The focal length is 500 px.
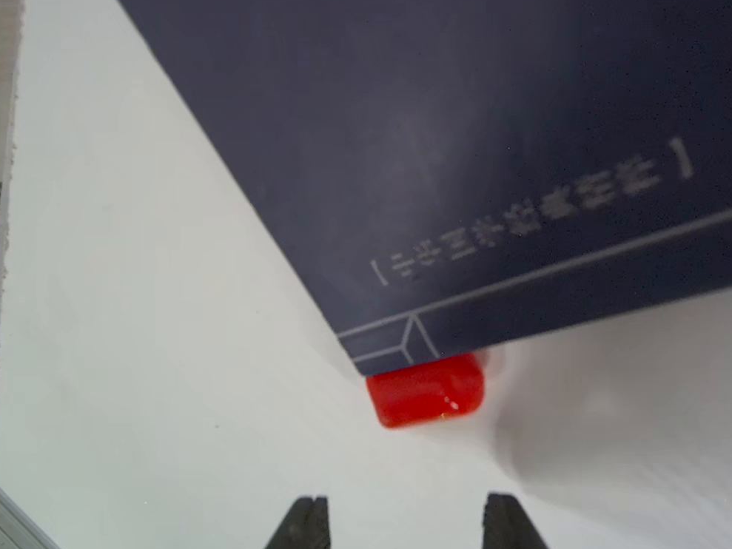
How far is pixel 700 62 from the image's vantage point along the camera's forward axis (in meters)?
0.050

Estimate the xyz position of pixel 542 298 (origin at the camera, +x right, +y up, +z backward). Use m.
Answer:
(0.027, -0.003, -0.073)

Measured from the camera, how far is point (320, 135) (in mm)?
75

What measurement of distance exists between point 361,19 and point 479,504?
95mm

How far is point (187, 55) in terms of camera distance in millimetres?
78

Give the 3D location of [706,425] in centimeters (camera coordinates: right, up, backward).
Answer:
(5.5, -2.3, -7.8)

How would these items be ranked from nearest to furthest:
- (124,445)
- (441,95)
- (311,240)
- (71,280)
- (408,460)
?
1. (441,95)
2. (311,240)
3. (408,460)
4. (71,280)
5. (124,445)

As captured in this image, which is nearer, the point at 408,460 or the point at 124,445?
the point at 408,460

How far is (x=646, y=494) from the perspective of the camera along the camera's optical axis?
89 millimetres

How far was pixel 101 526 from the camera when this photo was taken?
21.4 centimetres

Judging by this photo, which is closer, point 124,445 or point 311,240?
point 311,240

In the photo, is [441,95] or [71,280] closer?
[441,95]

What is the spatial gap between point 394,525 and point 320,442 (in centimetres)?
2.7

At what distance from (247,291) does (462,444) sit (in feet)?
0.186

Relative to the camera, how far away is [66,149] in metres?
0.124

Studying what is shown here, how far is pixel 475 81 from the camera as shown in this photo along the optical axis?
0.061 meters

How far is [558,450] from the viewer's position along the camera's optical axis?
3.71 inches

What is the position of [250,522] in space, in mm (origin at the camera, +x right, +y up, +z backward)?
(-34, -70, -160)

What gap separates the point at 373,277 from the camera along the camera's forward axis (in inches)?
3.34

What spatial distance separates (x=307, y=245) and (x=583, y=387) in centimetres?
5.4

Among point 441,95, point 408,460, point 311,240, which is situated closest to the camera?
point 441,95

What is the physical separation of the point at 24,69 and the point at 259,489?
11.7 cm

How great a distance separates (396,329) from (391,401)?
0.052 feet
